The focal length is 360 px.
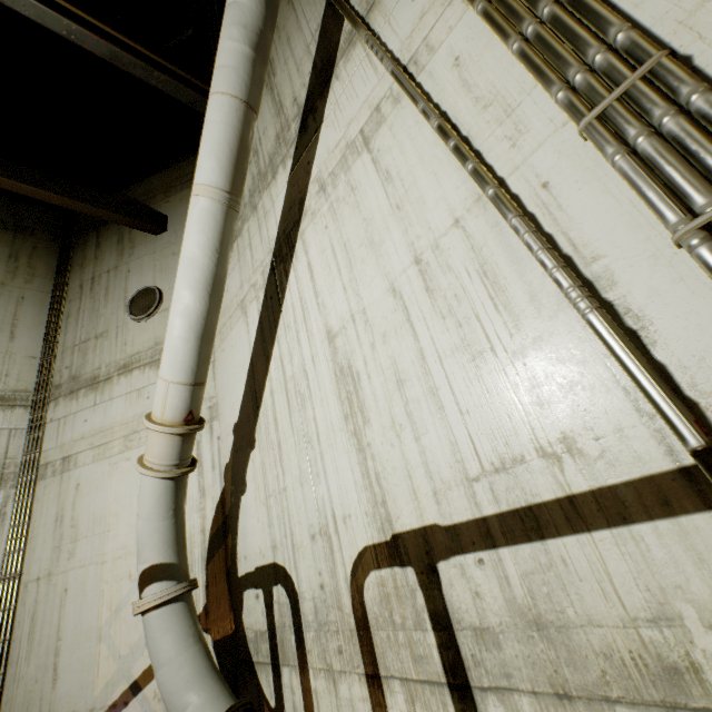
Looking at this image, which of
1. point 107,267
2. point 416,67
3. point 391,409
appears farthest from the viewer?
point 107,267

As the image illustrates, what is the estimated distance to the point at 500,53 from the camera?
2592 mm

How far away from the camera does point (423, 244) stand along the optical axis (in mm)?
2928

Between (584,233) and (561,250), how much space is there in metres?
0.14

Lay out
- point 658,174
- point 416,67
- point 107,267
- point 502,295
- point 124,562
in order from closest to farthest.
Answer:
point 658,174, point 502,295, point 416,67, point 124,562, point 107,267

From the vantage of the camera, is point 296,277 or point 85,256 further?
point 85,256

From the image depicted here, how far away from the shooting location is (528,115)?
2.36m

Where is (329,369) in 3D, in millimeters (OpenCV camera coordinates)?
(-271, 144, 3693)

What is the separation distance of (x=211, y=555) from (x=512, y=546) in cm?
446

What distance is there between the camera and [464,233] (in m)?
2.63

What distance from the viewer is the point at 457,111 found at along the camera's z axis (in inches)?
111

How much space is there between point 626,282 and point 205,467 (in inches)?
224

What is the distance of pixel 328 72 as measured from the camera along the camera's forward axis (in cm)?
449

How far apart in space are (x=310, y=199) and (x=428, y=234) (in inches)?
84.7

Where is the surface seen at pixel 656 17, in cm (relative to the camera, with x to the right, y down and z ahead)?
(159, -179, 188)

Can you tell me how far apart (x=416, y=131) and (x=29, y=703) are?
8612 mm

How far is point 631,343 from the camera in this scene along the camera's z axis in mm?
1705

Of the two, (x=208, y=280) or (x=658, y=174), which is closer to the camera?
(x=658, y=174)

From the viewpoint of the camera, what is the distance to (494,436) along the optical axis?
2266mm

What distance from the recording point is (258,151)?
5.98 meters

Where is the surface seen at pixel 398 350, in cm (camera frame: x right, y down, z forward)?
(36, -4, 299)

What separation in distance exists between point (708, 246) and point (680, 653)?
1.74 meters

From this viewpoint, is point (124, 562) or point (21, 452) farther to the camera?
point (21, 452)
